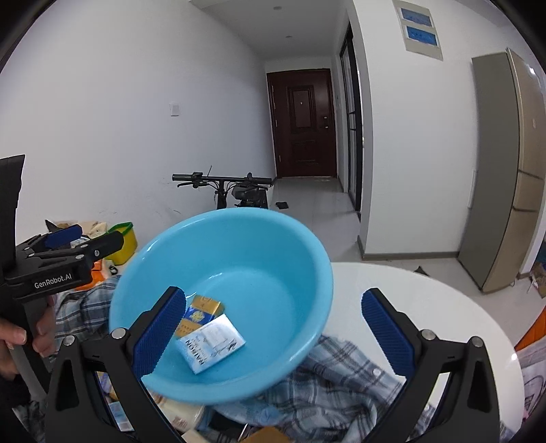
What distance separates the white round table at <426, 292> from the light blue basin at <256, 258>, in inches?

13.9 inches

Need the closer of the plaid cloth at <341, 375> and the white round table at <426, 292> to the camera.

The plaid cloth

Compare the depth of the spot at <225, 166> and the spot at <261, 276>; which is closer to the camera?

The spot at <261, 276>

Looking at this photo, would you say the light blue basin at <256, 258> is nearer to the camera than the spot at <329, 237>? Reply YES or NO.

YES

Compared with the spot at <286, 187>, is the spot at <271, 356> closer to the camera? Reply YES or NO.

YES

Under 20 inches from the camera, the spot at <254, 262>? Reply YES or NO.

YES

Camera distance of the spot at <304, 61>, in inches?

117.4 inches

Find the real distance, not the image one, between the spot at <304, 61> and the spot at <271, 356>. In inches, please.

171.1 inches

